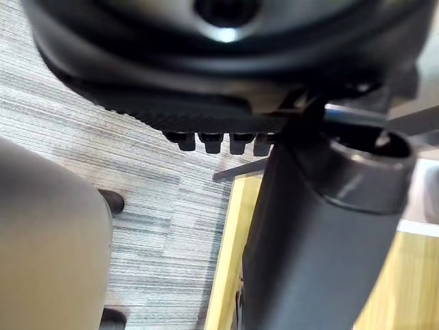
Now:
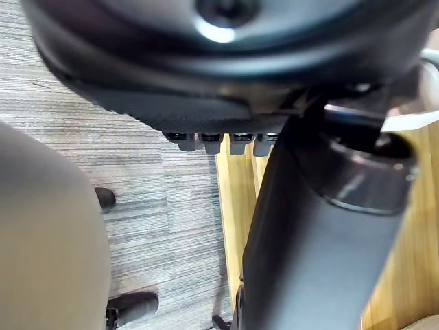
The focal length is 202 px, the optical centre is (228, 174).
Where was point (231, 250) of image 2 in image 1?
[217, 294]
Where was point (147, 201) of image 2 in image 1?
[152, 217]
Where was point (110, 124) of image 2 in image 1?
[144, 138]
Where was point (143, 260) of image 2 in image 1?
[127, 277]
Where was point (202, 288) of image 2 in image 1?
[174, 326]
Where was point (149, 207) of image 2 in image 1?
[151, 224]
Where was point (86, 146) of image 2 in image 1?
[116, 151]
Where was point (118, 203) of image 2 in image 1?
[124, 212]
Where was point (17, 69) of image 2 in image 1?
hidden
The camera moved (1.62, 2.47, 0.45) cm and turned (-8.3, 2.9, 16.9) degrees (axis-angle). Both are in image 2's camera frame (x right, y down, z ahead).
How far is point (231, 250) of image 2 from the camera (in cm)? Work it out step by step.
Match in image 1: (217, 294)
Lens distortion: small
Corrected for the turn = (217, 294) rotated by (8.3, -2.9, -16.9) degrees = (237, 257)
Shift in y = 257 − 250 = 7 px, too small to triangulate
Estimated depth ≈ 52.9 cm
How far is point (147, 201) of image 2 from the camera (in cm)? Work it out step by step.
Match in image 1: (152, 217)
Lens distortion: small
Corrected for the turn = (152, 217) rotated by (8.3, -2.9, -16.9) degrees = (154, 209)
Shift in y = 209 − 201 = 8 px, too small to triangulate
Estimated depth ≈ 53.6 cm
